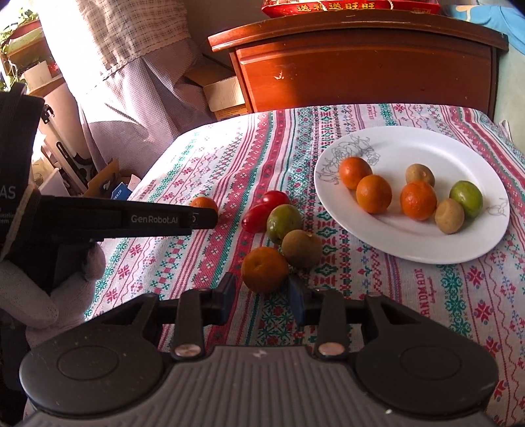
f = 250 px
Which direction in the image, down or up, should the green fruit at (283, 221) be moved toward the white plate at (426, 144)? up
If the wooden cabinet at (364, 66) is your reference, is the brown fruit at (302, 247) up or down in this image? down
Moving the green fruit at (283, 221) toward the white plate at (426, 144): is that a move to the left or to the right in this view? right
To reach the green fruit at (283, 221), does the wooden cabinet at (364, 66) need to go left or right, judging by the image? left
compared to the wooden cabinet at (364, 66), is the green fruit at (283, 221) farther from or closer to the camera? closer
